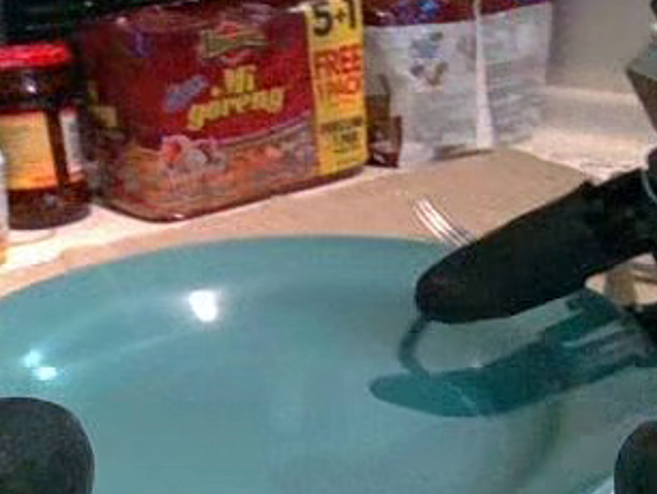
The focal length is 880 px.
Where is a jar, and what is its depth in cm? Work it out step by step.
Pixel: (24, 82)
Edges: (17, 46), (63, 223)
Size in the image = √((63 - 17)² + (223 - 46)²) = 183 px
True size ≈ 10.3 cm
Depth = focal length · true size / size in the image = 880 · 10.3 / 183 = 49.5 cm
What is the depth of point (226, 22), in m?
0.51
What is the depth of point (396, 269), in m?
0.34
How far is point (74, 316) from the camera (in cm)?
32.4
